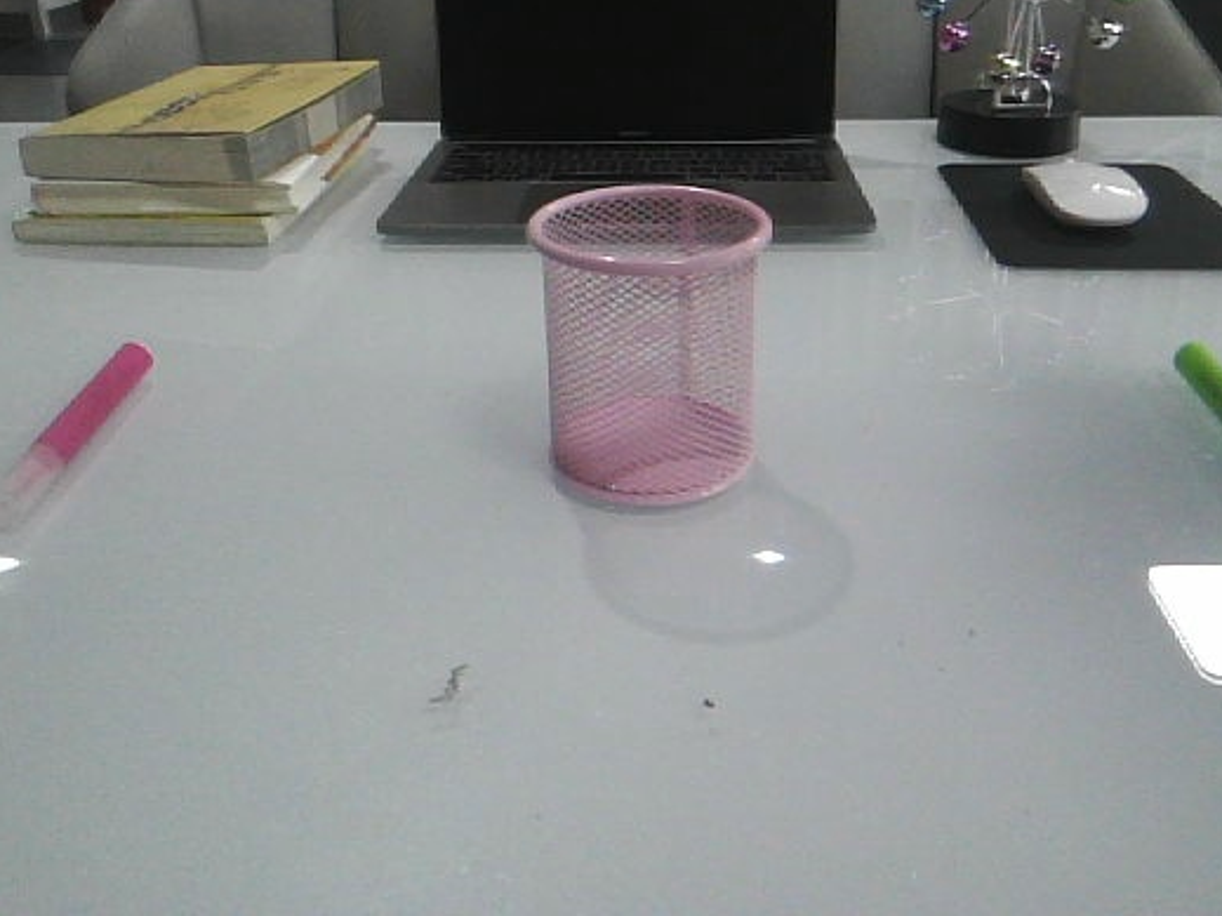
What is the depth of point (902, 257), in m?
0.683
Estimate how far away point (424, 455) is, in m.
0.472
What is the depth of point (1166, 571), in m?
0.397
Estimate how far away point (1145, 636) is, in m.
0.365
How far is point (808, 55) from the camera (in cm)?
86.9
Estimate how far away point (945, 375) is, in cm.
53.4
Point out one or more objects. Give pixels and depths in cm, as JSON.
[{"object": "pink highlighter pen", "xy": [123, 370], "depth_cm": 51.2}, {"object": "pink mesh pen holder", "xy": [653, 288], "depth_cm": 39.4}, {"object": "yellow top book", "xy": [222, 130], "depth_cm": 68.8}, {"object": "ferris wheel desk ornament", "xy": [1013, 111], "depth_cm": 87.7}, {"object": "middle cream book", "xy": [283, 191], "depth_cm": 69.7}, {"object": "bottom yellow-edged book", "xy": [85, 227], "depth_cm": 69.7}]
